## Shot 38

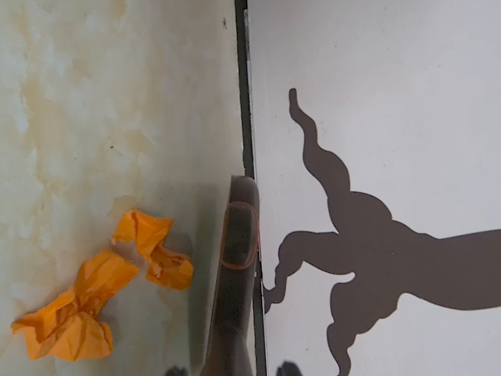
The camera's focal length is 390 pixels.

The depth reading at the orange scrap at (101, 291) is 8.1 inches.
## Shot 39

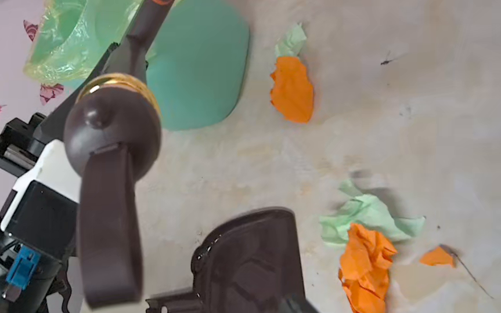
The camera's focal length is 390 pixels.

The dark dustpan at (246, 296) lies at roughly 18.2 inches from the camera.
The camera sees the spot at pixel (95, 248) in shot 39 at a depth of 3.2 inches.
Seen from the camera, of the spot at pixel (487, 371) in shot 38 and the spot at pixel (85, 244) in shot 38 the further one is the spot at pixel (487, 371) in shot 38.
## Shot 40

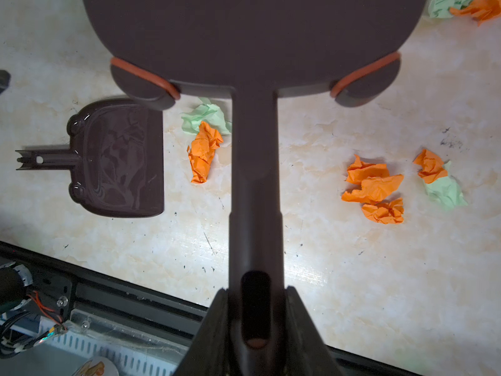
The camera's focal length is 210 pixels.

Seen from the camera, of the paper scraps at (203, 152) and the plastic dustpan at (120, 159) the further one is the plastic dustpan.
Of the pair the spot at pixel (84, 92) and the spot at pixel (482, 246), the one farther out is the spot at pixel (84, 92).
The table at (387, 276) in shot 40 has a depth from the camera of 11.3 inches.
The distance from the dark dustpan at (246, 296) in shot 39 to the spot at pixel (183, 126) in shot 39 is 10.0 inches.
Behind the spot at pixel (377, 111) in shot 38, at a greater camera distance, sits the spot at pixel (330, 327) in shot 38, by 2.2 inches.
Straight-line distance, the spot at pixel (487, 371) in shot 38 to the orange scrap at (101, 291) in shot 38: 11.0 inches.
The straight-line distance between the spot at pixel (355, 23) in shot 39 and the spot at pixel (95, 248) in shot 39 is 18.0 inches.
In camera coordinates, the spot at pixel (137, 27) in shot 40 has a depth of 3.4 inches.
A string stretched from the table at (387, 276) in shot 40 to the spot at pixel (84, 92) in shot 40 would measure 20.6 inches.
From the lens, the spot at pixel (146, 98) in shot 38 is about 9.2 inches away.
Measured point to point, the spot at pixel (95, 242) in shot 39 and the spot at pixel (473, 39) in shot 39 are 15.7 inches apart.
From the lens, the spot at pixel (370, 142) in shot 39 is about 16.9 inches away.
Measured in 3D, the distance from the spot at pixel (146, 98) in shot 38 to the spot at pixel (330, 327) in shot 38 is 9.9 inches.
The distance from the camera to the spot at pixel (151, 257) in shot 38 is 9.2 inches.
